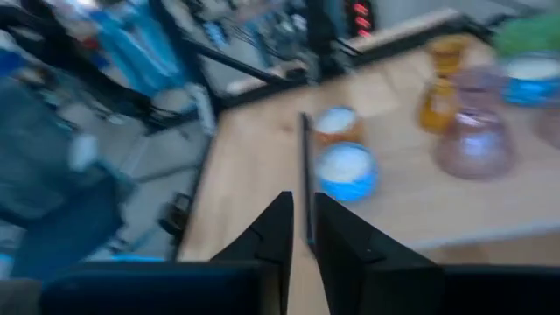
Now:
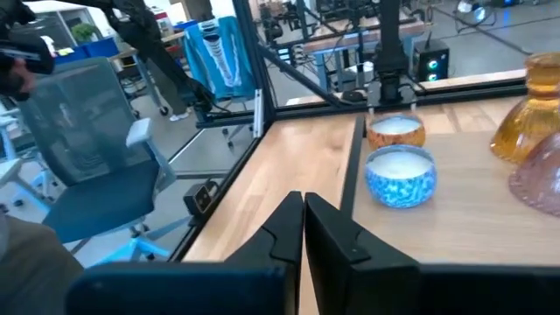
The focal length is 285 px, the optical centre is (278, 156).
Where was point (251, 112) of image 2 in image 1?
[198, 110]
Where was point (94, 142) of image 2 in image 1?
[36, 173]
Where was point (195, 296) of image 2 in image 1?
on the gripper
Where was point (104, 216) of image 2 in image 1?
[75, 246]
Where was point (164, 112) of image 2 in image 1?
[102, 115]
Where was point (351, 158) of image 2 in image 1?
[303, 164]
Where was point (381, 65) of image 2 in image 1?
[312, 37]
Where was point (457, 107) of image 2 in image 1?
[387, 62]
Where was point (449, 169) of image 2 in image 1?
[386, 150]
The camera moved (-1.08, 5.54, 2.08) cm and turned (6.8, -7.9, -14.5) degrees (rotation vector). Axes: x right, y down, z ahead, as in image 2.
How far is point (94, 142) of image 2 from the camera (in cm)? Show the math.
In image 1: (36, 173)
Lens distortion: small
Corrected for the turn = (36, 173) rotated by (-6.8, 7.9, 14.5) degrees = (95, 153)
Shift in y = 153 - 142 = 11 px
Pixels from centre = 153 - 156 = -3 px
Depth = (focal length * move down - pixels from centre * move ahead) / shift = (285 * 5.54 - (-3) * 2.08) / 11 = (1578.9 - (-6.24)) / 11 = 1585.14 / 11 = 144.1 cm
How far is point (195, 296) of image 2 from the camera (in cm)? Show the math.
In image 1: it moves with the camera, so can't triangulate
Depth by eye: about 3.5 cm
